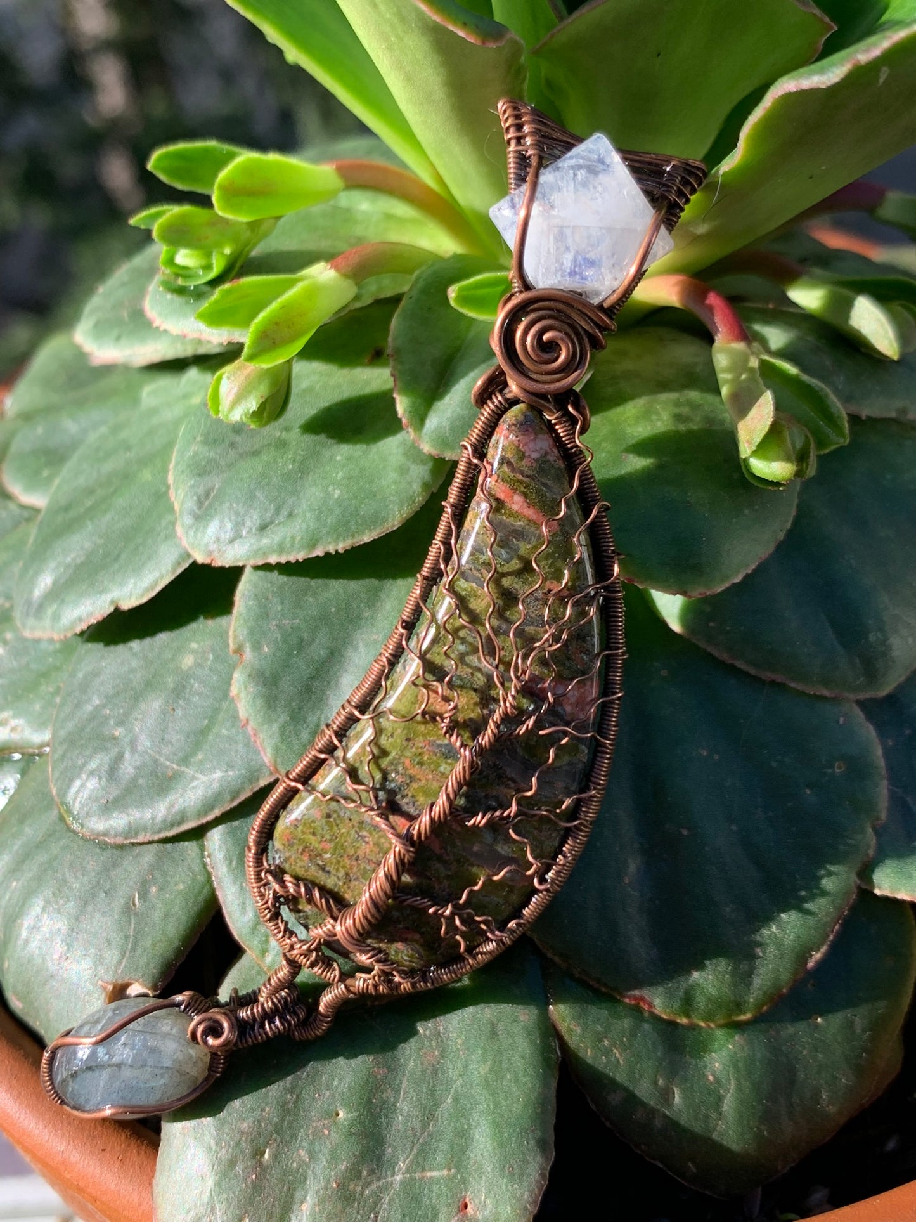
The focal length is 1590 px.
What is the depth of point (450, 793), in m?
0.155
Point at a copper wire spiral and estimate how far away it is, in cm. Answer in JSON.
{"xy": [548, 340], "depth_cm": 14.8}
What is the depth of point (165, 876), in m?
0.182
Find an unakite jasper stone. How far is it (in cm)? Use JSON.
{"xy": [464, 683], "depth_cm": 15.6}
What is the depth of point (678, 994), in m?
0.168
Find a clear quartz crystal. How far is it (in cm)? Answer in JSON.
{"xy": [582, 222], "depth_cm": 14.6}
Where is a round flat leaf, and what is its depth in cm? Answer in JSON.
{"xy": [718, 837], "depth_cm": 17.4}
